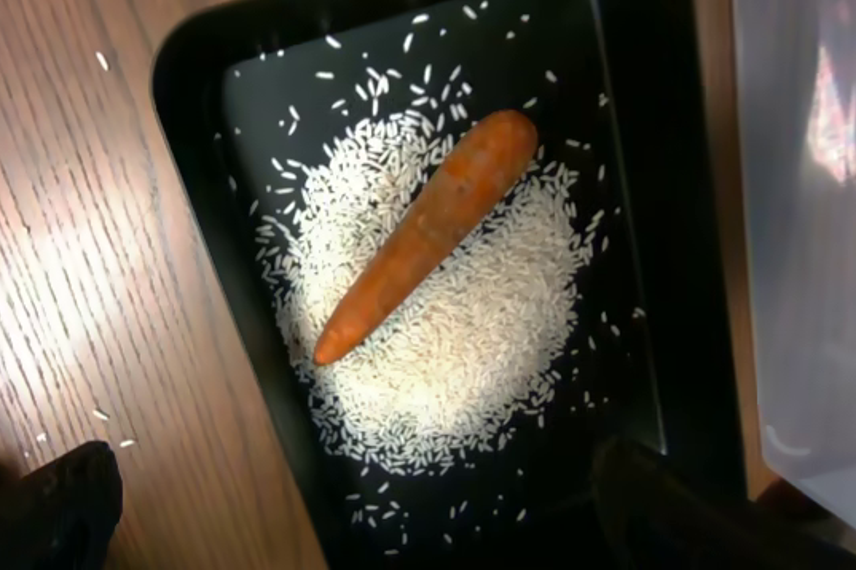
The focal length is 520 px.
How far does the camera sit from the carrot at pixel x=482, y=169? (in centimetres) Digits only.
19.4

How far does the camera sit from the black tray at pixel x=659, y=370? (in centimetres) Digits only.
25.3

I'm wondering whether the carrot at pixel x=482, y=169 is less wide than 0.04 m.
yes

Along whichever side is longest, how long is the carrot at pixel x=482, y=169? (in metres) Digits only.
0.128

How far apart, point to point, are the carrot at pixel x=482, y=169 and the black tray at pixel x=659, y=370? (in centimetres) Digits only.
14.6

